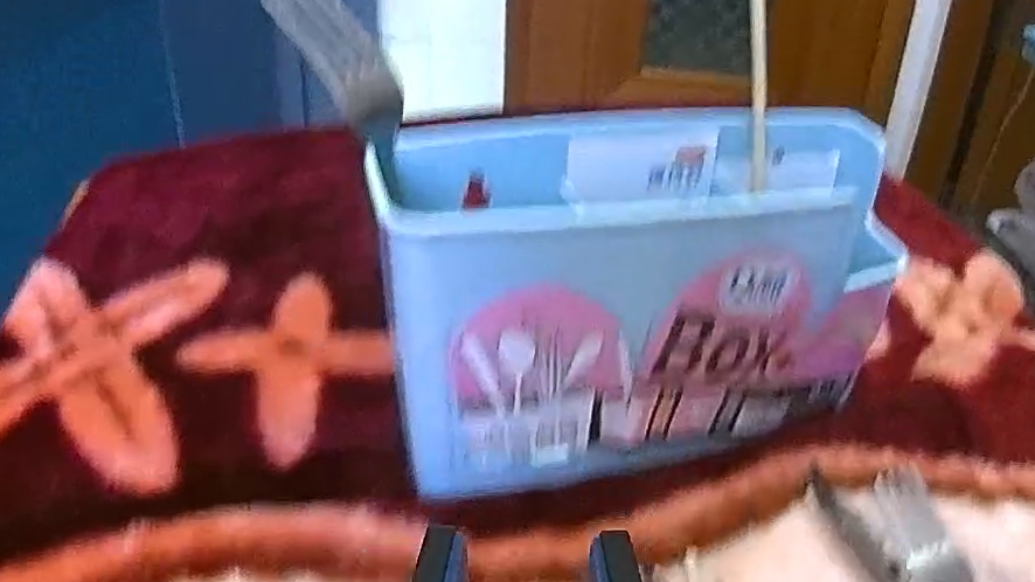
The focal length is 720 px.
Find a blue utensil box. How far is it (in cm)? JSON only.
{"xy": [565, 340], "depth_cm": 21.1}
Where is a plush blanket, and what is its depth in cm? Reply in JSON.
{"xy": [176, 493], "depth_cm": 23.5}
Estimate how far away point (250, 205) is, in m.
0.387
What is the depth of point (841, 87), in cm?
138.1
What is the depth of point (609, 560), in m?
0.108
